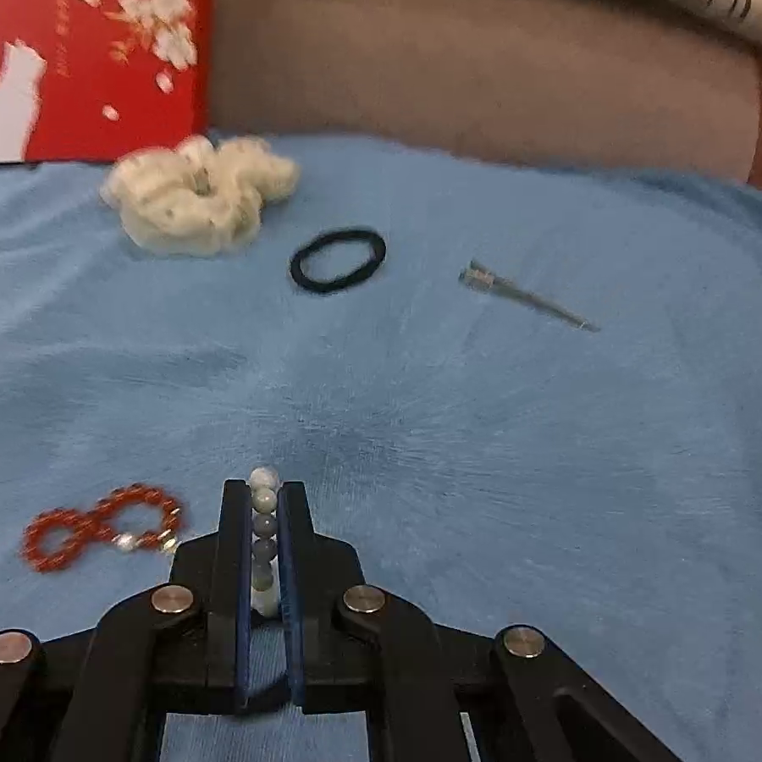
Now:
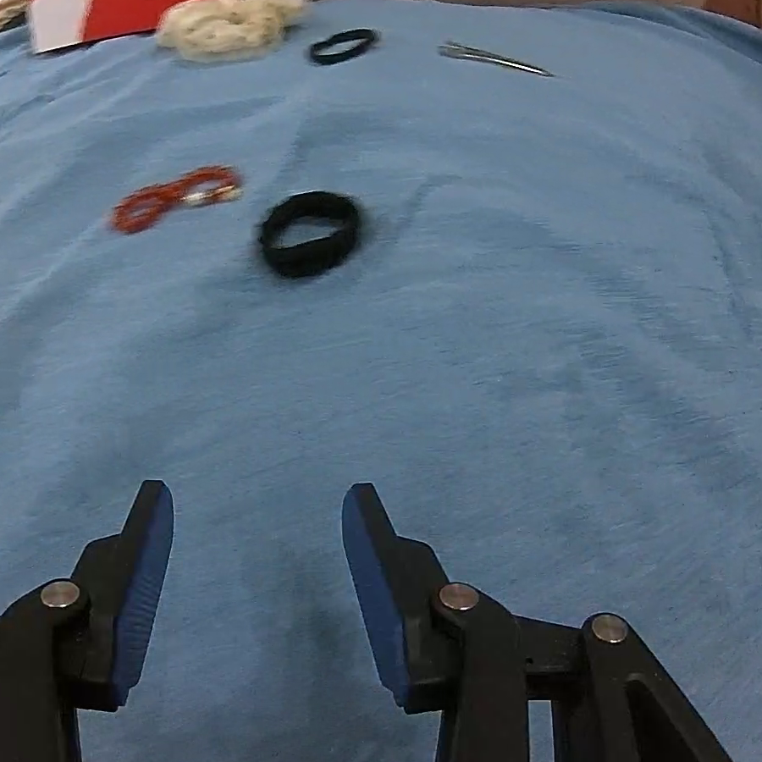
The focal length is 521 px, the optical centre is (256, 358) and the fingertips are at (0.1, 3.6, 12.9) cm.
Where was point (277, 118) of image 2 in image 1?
[237, 404]
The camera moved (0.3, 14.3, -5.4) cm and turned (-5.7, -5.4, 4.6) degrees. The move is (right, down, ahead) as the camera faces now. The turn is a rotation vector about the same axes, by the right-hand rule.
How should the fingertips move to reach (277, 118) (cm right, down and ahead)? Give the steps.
Match in image 1: (237, 404)
Lens distortion: too large to triangulate
Estimated depth ≈ 29.2 cm
Right of the camera ≈ 1.3 cm
Down from the camera ≈ -14.6 cm
Offset = (right, down, depth) − fingertips = (1.3, -14.6, 29.2) − (0.1, 3.6, 12.9) = (1.2, -18.2, 16.3) cm
Would the fingertips close on that exact spot? no
